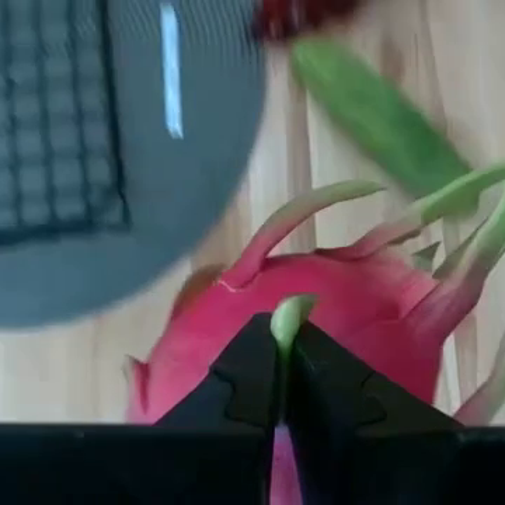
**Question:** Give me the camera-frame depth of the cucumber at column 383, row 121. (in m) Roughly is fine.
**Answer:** 0.29 meters

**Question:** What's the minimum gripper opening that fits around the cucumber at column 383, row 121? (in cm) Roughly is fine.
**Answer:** 4 centimeters

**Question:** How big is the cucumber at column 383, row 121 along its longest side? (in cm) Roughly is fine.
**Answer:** 14 centimeters

